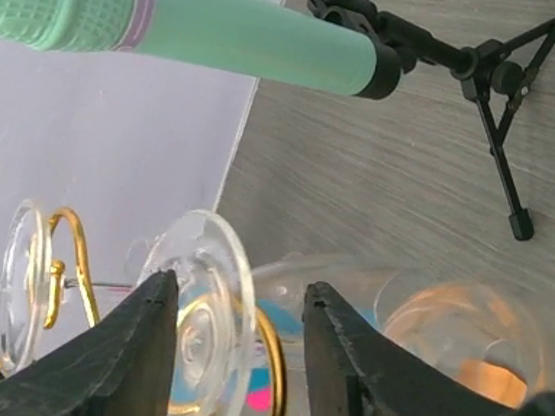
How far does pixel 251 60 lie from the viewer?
26.5cm

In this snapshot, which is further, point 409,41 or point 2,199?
point 2,199

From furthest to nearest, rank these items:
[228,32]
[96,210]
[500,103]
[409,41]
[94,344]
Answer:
[96,210]
[500,103]
[409,41]
[228,32]
[94,344]

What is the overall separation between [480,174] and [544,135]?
0.06 meters

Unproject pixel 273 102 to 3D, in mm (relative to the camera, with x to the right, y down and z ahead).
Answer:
(-6, -125, 739)

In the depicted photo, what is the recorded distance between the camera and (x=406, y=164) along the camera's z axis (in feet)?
1.82

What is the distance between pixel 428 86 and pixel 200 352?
0.44 metres

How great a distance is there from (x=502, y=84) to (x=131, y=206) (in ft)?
1.77

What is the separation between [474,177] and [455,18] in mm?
141

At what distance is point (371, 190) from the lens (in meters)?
0.59

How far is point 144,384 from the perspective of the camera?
0.281 ft

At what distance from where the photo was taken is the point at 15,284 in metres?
0.25

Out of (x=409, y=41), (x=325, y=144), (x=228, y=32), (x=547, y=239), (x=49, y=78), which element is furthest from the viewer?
(x=49, y=78)

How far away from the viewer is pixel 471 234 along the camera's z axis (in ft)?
1.61

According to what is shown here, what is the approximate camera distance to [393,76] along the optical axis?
1.072 ft

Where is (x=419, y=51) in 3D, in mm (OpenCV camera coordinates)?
(87, -96, 387)

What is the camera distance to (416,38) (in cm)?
38.4

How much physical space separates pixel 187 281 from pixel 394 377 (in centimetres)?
9.3

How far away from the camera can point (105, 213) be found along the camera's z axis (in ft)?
2.67

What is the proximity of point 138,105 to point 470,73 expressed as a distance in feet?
1.56

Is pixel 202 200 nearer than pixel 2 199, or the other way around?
pixel 2 199

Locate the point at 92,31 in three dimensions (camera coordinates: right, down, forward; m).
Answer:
(-0.062, -0.059, 0.207)

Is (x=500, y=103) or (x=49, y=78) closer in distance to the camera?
(x=500, y=103)
